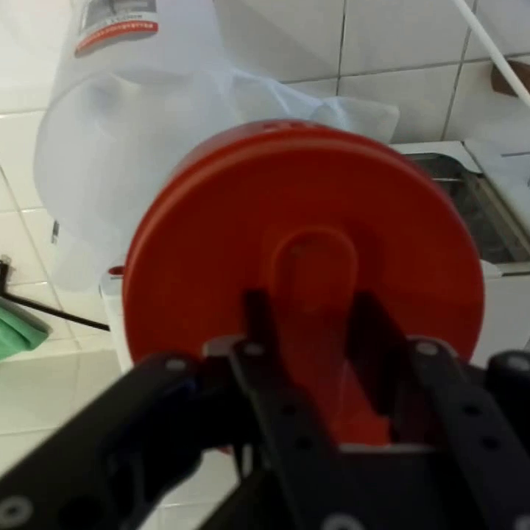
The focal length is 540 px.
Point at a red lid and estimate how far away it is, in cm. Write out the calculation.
Location: (298, 214)
Edge pixels: (149, 210), (476, 338)
Apparent size = sqrt((476 - 149)**2 + (338 - 210)**2) = 351 px
Real size ~ 11.4 cm
Distance from the camera = focal length * real size / apparent size = 540 * 11.4 / 351 = 17.5 cm
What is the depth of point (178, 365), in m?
0.118
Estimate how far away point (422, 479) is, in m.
0.089
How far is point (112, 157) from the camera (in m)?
0.291
